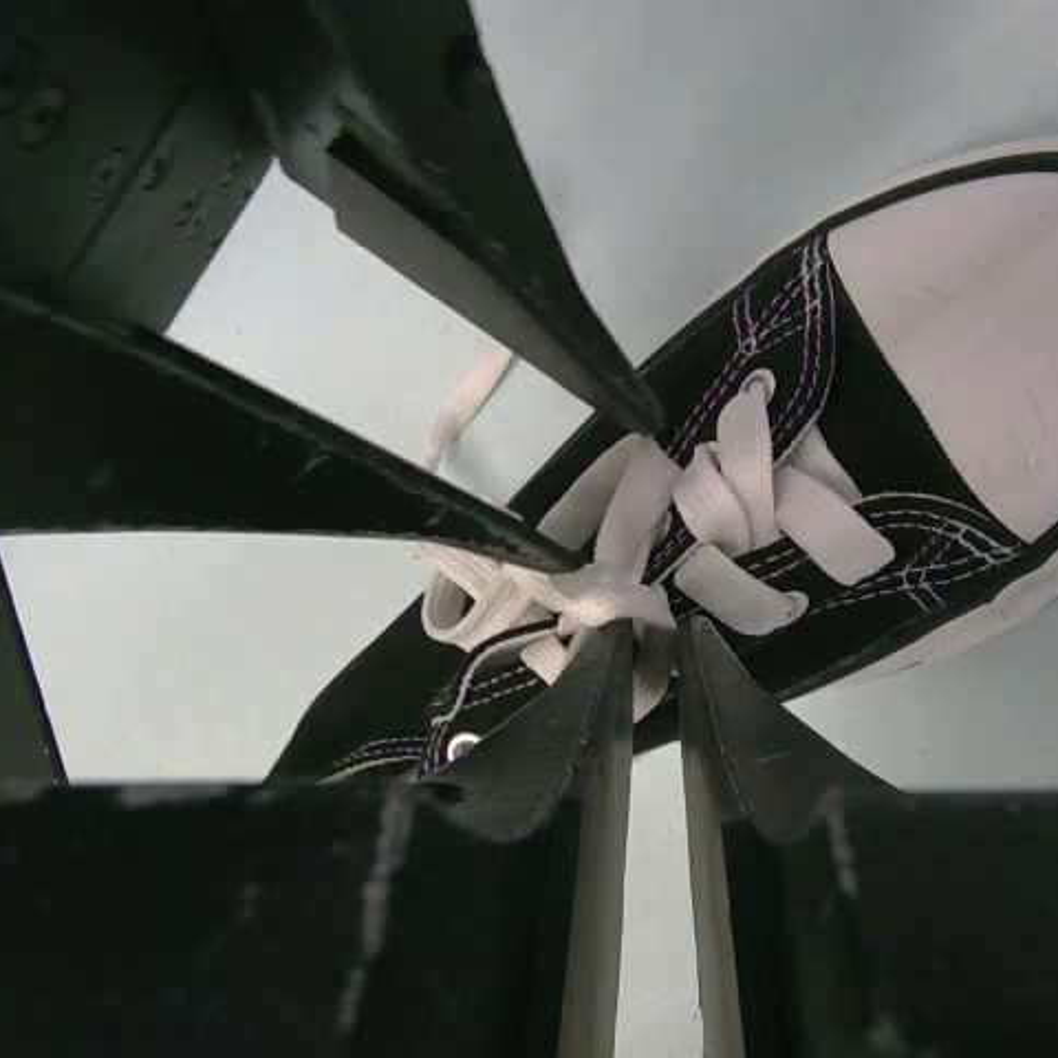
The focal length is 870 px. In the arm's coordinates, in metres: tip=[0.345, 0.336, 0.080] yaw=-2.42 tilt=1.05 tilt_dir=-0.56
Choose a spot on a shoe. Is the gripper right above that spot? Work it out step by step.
Shoe: at (942, 402)
Where the gripper would land: (653, 632)
Offset right in the picture: about 0.048 m
Offset up in the picture: about 0.038 m
Picture right, in the arm's axes = (cos(yaw), sin(yaw)) = (cos(-2.42), sin(-2.42)) = (-0.751, -0.661)
Picture up, in the arm's axes = (-sin(yaw), cos(yaw)) = (0.661, -0.751)
Move = offset right * picture right + offset up * picture up = 0.048 * (-0.751, -0.661) + 0.038 * (0.661, -0.751) = (-0.011, -0.060) m
New position = tip + move = (0.345, 0.336) + (-0.011, -0.060) = (0.334, 0.276) m
Length of the move = sqrt((-0.011)^2 + (-0.060)^2) = 0.061 m
Lined up (within 0.02 m)? 0.061 >= 0.02, so no
